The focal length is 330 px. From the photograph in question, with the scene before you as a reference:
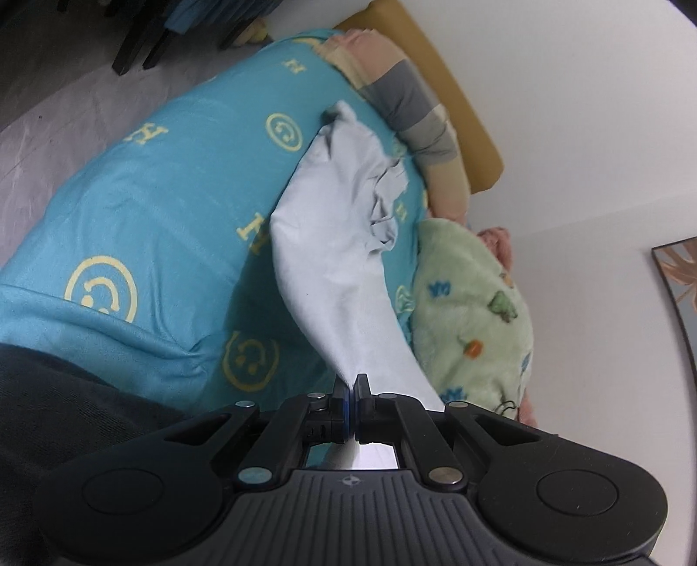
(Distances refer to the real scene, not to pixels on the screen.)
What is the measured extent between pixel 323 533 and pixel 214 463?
0.03 meters

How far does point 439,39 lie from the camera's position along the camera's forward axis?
0.83 metres

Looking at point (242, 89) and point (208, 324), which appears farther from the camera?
point (242, 89)

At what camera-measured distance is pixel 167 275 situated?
28.0 centimetres

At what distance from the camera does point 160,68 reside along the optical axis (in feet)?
2.10

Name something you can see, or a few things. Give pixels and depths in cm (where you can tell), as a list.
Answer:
- white garment (330, 243)
- mustard-yellow headboard (458, 100): 93.4 cm
- teal bed cover (165, 183): 29.1 cm

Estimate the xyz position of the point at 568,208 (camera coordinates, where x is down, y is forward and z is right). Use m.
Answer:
(-0.436, 1.189, 0.981)

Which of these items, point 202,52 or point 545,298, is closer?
point 202,52

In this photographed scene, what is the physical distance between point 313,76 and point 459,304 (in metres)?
0.57

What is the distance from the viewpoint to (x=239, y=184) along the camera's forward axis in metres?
0.37

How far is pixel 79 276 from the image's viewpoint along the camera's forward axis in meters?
0.21

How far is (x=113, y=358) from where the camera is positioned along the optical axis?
0.23 meters

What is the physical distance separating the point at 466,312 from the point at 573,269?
2.690 ft

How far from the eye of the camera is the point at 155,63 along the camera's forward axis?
0.61 m

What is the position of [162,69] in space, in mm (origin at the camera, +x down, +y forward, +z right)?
(-698, 648, -562)

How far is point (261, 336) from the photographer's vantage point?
14.07 inches

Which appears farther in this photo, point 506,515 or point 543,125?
point 543,125

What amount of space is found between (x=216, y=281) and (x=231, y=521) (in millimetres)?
311
